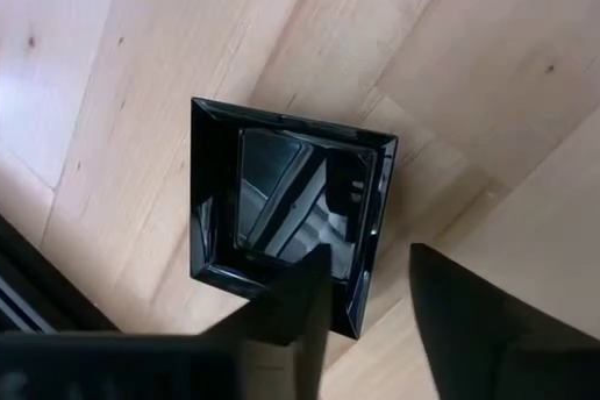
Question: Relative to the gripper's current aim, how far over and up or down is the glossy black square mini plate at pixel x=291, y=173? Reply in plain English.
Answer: About 0.020 m to the left and 0.022 m up.

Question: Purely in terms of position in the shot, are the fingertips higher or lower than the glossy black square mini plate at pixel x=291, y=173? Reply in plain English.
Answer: In the shot, the fingertips appear lower than the glossy black square mini plate at pixel x=291, y=173.

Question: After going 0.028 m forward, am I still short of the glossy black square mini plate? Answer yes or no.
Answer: No.

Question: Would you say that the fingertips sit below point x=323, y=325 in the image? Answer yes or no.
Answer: No.

